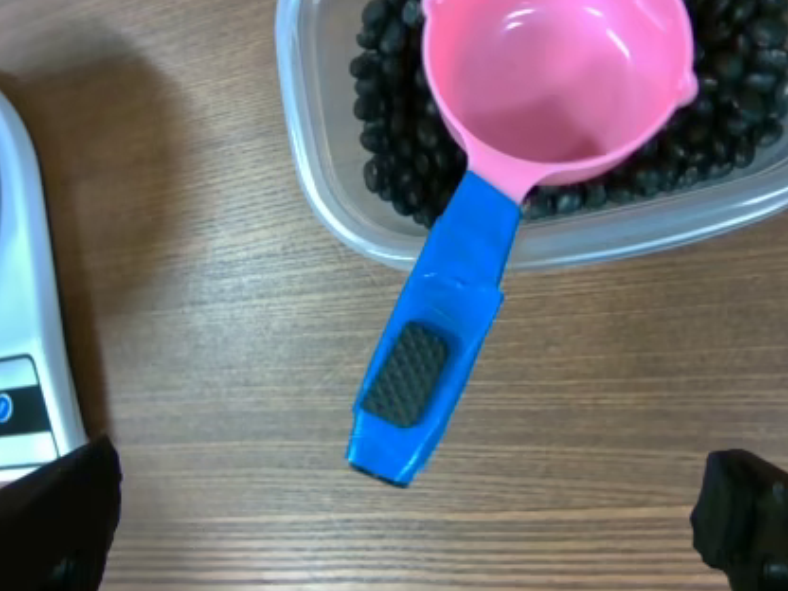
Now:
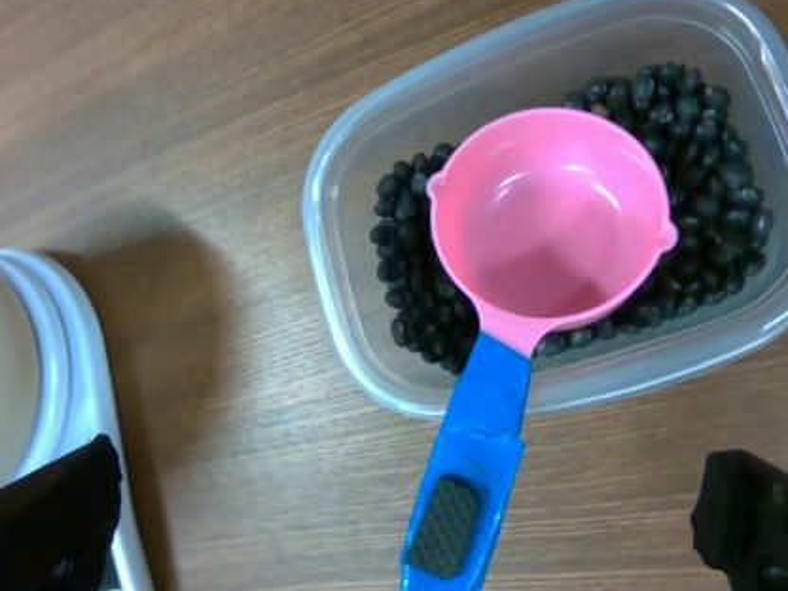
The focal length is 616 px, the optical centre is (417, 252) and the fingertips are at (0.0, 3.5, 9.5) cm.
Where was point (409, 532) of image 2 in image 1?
[364, 382]
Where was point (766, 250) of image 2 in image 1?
[785, 121]
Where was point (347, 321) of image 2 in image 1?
[318, 158]
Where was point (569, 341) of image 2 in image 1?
[555, 205]
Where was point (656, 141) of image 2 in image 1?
out of view
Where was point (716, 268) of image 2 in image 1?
[727, 137]
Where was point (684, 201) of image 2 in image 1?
[705, 59]
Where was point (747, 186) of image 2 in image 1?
[778, 47]
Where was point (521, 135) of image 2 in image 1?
out of view
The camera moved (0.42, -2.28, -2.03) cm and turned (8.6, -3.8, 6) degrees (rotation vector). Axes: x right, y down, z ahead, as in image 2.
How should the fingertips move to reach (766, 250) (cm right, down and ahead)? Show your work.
Same point in image 1: (785, 121)
Lens distortion: small
Without the rotation = (785, 121) rotated by (-8.6, 3.8, -6) degrees = (821, 172)
Shift in y = 172 - 250 = -78 px
Pixels from centre = 172 - 252 = -80 px
Depth = (focal length * move down - pixels from centre * move ahead) / shift = (616 * (-2.28) - (-80) * (-2.03)) / (-78) = (-1404.48 - 162.4) / (-78) = -1566.88 / (-78) = 20.1 cm
Right of the camera = (x - centre x) * depth / focal length = (766 - 417) * 20.1 / 616 = 11.4 cm
Down from the camera = (y - centre y) * depth / focal length = (250 - 252) * 20.1 / 616 = -0.1 cm
From the fingertips = (right, down, depth) - fingertips = (11.4, -0.1, 20.1) - (0.0, 3.5, 9.5) = (11.4, -3.6, 10.6) cm
Would the fingertips close on that exact spot? no
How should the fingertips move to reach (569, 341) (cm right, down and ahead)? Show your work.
Same point in image 1: (555, 205)
Lens distortion: small
Without the rotation = (555, 205) rotated by (-8.6, 3.8, -6) degrees = (597, 281)
Shift in y = 281 - 341 = -60 px
Pixels from centre = 281 - 252 = 29 px
Depth = (focal length * move down - pixels from centre * move ahead) / shift = (616 * (-2.28) - 29 * (-2.03)) / (-60) = (-1404.48 - (-58.87)) / (-60) = -1345.61 / (-60) = 22.4 cm
Right of the camera = (x - centre x) * depth / focal length = (569 - 417) * 22.4 / 616 = 5.5 cm
Down from the camera = (y - centre y) * depth / focal length = (341 - 252) * 22.4 / 616 = 3.2 cm
From the fingertips = (right, down, depth) - fingertips = (5.5, 3.2, 22.4) - (0.0, 3.5, 9.5) = (5.5, -0.3, 12.9) cm
Would the fingertips close on that exact spot? no
